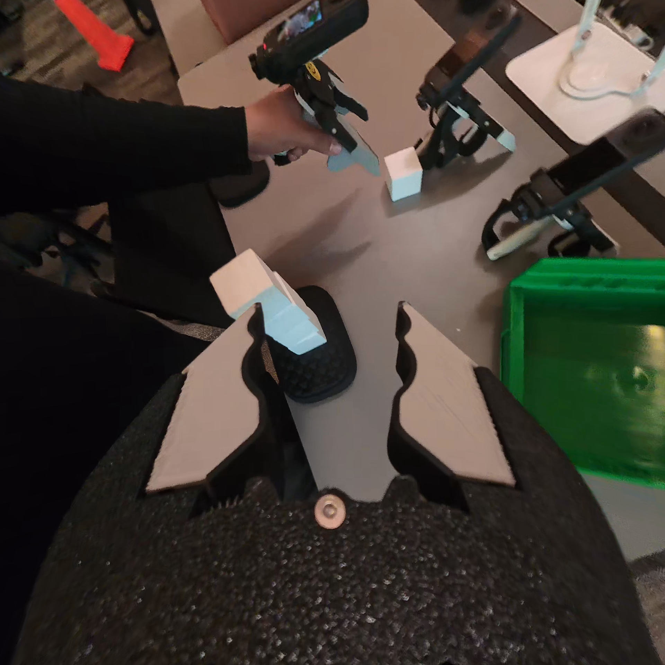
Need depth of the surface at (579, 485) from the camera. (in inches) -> 2.4
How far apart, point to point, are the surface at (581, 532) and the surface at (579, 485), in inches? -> 0.4
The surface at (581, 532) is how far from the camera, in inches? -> 2.1
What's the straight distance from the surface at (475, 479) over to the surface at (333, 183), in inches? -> 22.3
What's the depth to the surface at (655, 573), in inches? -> 33.2
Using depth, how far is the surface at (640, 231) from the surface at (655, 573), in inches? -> 44.3
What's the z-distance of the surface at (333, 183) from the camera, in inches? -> 20.9
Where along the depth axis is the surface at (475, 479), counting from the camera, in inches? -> 2.4
